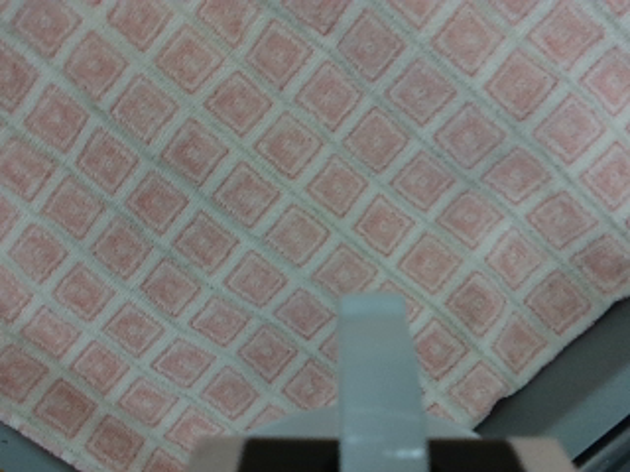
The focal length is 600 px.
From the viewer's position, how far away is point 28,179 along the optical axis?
0.702 feet

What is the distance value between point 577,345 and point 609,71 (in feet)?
0.311

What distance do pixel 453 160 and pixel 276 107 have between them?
6.3 cm

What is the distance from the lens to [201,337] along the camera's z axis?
225mm

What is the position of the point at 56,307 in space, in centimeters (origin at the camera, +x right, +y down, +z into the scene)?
(-10.0, 2.7, 22.4)

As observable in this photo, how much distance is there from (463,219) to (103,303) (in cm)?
13.4

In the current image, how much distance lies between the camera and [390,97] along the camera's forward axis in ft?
0.664

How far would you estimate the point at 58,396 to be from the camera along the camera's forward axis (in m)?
0.225

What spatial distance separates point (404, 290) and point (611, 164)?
8.0 cm

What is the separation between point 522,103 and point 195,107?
10.8 centimetres

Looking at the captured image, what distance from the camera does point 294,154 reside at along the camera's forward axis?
0.203 metres

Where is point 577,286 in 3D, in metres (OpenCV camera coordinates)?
(0.089, 0.018, 0.213)

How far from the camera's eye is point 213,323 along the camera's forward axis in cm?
22.3

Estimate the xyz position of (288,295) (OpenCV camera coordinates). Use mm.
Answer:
(-13, 22, 219)

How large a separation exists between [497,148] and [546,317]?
0.064m

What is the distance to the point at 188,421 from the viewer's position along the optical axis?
0.237 metres

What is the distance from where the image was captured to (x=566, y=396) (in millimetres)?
207

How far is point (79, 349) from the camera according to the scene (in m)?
0.230
